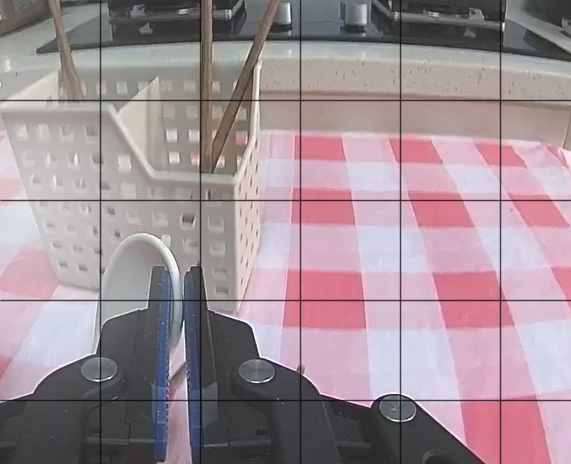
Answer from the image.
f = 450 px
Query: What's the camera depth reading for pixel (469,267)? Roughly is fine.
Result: I'd estimate 342 millimetres.
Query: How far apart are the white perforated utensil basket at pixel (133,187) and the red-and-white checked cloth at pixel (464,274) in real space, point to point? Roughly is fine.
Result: Straight line: 254 millimetres.
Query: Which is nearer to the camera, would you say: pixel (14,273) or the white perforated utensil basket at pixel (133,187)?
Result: The white perforated utensil basket at pixel (133,187), I think.
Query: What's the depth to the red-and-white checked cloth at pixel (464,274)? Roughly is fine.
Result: Estimated at 336 millimetres.
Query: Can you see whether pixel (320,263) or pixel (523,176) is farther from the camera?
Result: I think pixel (523,176).
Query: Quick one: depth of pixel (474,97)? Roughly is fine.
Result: Maybe 491 millimetres.
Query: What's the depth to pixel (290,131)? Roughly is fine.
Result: It's 532 millimetres away.
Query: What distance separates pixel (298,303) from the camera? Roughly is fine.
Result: About 313 millimetres from the camera.
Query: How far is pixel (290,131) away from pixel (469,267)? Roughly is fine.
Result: Around 281 millimetres, point to point.
